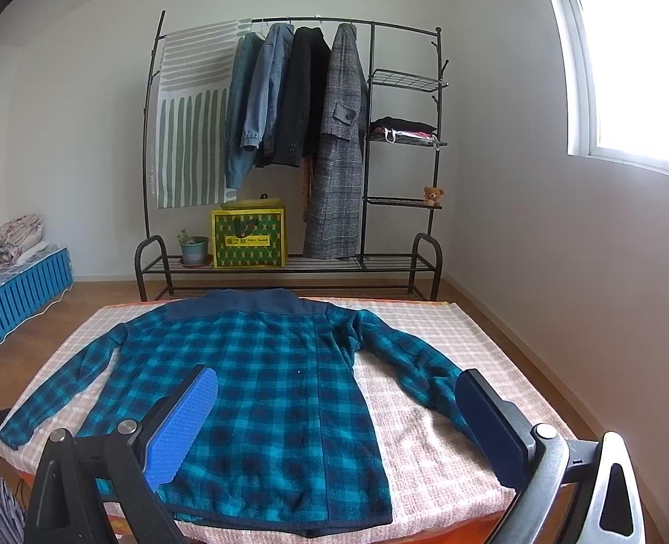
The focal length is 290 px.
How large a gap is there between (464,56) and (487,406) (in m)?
2.088

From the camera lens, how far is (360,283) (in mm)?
1670

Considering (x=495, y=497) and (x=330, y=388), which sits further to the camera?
(x=330, y=388)

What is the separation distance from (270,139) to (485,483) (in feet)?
3.698

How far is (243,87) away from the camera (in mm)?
873

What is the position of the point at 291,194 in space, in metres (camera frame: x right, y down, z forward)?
(-0.223, -0.408, 1.451)

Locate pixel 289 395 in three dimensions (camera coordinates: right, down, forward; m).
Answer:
(-0.075, 0.203, 0.439)

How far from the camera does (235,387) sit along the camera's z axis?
0.450 m

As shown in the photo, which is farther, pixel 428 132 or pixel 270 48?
pixel 428 132

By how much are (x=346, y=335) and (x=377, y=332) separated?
0.064 meters

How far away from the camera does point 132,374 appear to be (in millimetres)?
437

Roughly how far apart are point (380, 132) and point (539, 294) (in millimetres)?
991

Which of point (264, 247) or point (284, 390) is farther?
point (264, 247)

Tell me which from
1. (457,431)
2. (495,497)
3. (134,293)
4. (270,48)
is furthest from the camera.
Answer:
(134,293)

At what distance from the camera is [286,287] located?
1.585 m

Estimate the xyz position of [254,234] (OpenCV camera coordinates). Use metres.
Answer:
(-0.347, -0.164, 1.203)

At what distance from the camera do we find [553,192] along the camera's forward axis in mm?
906

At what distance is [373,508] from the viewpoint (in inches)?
9.71

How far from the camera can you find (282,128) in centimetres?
93.3

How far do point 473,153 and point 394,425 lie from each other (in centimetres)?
162.8

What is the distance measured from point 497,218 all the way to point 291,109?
3.743ft

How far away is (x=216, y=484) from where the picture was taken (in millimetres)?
255

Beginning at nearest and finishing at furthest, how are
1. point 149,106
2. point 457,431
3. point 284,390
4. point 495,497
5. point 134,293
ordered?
point 495,497
point 457,431
point 284,390
point 149,106
point 134,293
